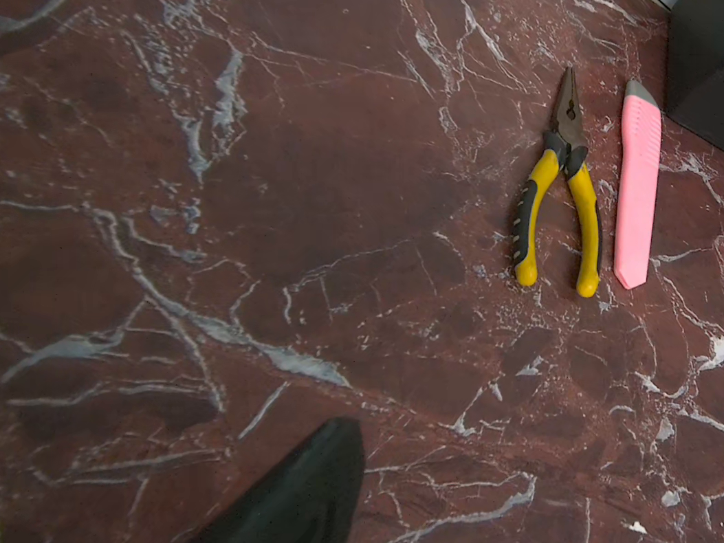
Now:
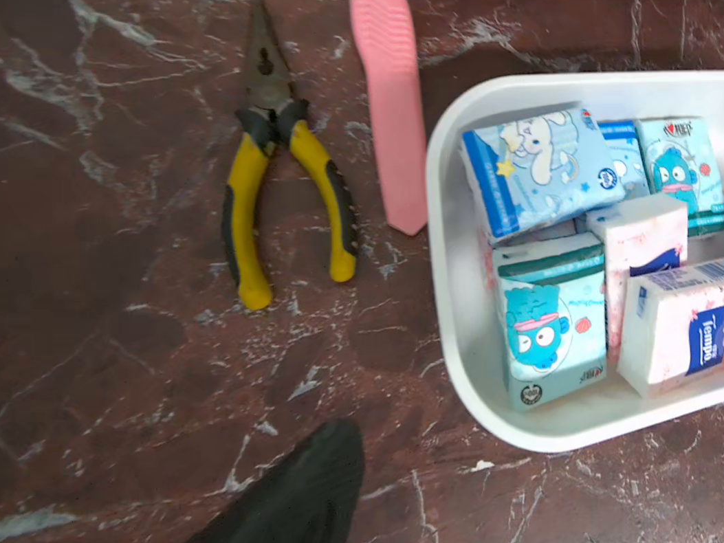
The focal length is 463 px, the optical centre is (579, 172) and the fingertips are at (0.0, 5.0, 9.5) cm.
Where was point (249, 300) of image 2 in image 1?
[527, 275]
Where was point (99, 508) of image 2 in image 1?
[367, 387]
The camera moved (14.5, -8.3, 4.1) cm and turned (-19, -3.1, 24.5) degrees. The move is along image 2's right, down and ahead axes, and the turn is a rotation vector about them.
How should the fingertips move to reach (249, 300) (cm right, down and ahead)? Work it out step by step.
Match in image 1: (527, 275)
Lens distortion: small
With the camera's turn undone = (527, 275) rotated by (19, 3.1, -24.5) degrees = (567, 131)
Parallax in x = 567 - 249 = 318 px
Pixels from centre = 567 - 579 = -12 px
Depth = (focal length * move right - pixels from centre * move ahead) / parallax = (463 * 14.5 - (-12) * 4.1) / 318 = (6713.5 - (-49.2)) / 318 = 6762.7 / 318 = 21.3 cm
Right of the camera ~ -15.2 cm
Down from the camera ~ 5.5 cm
From the fingertips = (right, down, depth) - fingertips = (-15.2, 5.5, 21.3) - (0.0, 5.0, 9.5) = (-15.2, 0.5, 11.8) cm
Would the fingertips close on that exact spot? no
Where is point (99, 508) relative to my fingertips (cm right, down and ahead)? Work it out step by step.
Match in image 1: (367, 387)
Lens distortion: small
With the camera's turn undone = (367, 387) rotated by (19, 3.1, -24.5) degrees = (481, 275)
Parallax in x = 481 - 99 = 382 px
Pixels from centre = 481 - 579 = -98 px
Depth = (focal length * move right - pixels from centre * move ahead) / parallax = (463 * 14.5 - (-98) * 4.1) / 382 = (6713.5 - (-401.8)) / 382 = 7115.3 / 382 = 18.6 cm
Right of the camera ~ -19.4 cm
Down from the camera ~ 12.7 cm
From the fingertips = (right, down, depth) - fingertips = (-19.4, 12.7, 18.6) - (0.0, 5.0, 9.5) = (-19.4, 7.7, 9.1) cm
Would the fingertips close on that exact spot? no
